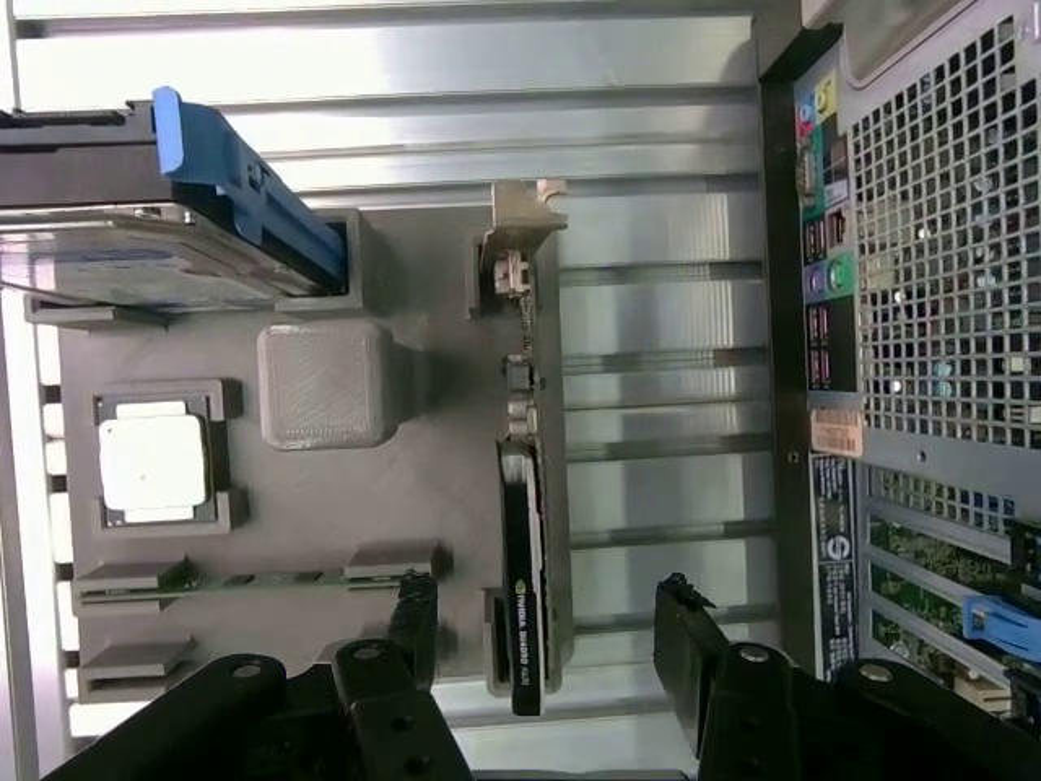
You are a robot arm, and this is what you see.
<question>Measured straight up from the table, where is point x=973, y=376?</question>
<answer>0.114 m</answer>
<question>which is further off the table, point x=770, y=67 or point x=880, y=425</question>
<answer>Point x=880, y=425</answer>
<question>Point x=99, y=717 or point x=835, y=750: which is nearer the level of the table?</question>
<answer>Point x=99, y=717</answer>
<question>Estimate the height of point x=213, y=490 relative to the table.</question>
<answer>0.019 m</answer>
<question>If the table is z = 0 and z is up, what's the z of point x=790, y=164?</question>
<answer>0.019 m</answer>
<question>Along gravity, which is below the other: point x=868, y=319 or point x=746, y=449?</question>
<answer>Point x=746, y=449</answer>
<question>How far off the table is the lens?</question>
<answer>0.289 m</answer>
